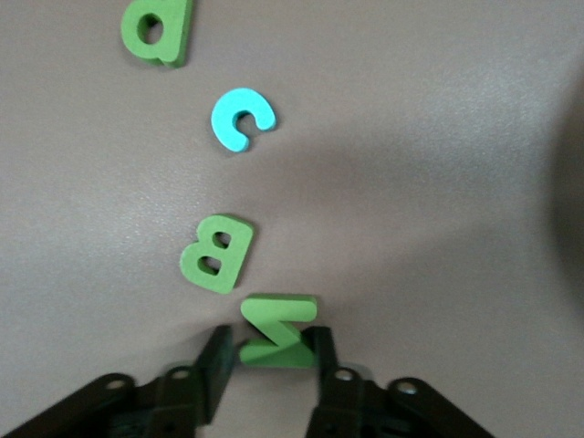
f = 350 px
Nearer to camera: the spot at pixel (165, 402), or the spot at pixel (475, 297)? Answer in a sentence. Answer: Between the spot at pixel (165, 402) and the spot at pixel (475, 297), the one more in the foreground is the spot at pixel (165, 402).
